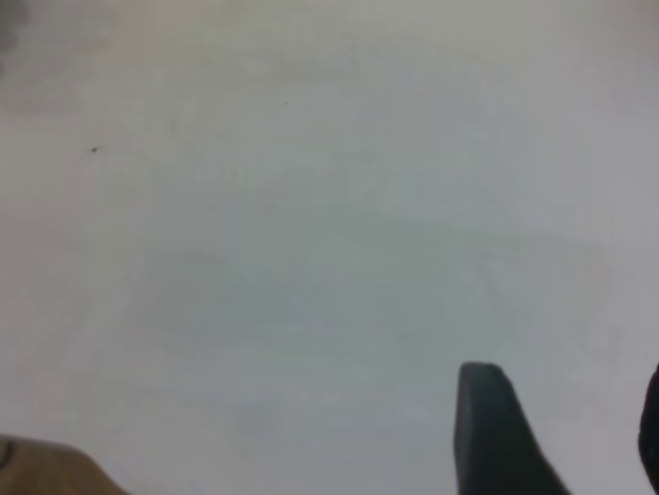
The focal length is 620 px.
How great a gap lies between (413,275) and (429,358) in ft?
0.225

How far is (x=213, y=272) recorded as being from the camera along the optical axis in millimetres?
491

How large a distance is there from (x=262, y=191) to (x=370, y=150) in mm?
104

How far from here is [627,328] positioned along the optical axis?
0.469 meters

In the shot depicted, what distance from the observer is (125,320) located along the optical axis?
47.0cm

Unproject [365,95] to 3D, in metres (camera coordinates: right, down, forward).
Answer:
(0.038, -0.147, 0.587)

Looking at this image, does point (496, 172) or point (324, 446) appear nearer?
point (324, 446)

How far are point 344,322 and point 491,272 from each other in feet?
0.406

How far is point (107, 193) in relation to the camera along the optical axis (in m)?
0.527

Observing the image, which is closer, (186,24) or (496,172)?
(496,172)

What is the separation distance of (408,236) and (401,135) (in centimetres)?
10.7

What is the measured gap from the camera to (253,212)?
0.520m

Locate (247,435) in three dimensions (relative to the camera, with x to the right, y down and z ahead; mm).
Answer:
(-52, 125, 428)

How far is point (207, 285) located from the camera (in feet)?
1.593

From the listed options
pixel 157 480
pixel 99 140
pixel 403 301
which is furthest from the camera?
pixel 99 140

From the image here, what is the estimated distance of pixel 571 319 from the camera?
473mm

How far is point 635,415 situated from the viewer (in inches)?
17.21

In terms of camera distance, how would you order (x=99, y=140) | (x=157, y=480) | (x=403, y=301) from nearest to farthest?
(x=157, y=480), (x=403, y=301), (x=99, y=140)

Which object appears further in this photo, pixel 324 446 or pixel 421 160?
pixel 421 160

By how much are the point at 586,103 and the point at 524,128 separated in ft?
0.224

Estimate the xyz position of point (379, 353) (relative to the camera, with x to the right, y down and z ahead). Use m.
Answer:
(0.041, 0.074, 0.459)

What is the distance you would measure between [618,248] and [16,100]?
1.766 ft

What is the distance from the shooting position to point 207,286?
19.10 inches
